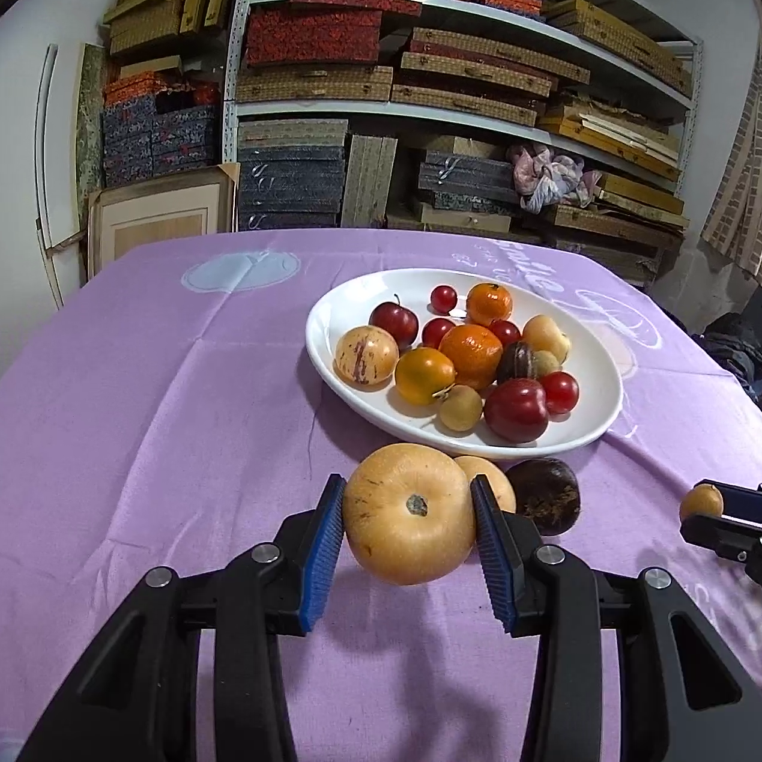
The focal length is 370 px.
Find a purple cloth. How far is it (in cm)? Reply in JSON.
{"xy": [166, 418], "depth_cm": 22.4}
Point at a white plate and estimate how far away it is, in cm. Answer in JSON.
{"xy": [346, 307], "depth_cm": 32.0}
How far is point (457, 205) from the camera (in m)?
1.241
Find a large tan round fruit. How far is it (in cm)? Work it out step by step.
Position in the image: (406, 508)
Opposite edges: (344, 526), (470, 501)
Span in pixels = sqrt((470 - 344)^2 + (526 - 501)^2) = 128 px
True span ≈ 3.9 cm
Distance = focal length * true span / span in pixels = 370 * 3.9 / 128 = 11.3 cm
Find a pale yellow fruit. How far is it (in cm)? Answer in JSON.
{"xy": [539, 332], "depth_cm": 29.1}
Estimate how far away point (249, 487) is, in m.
0.196
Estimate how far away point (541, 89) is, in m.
0.925
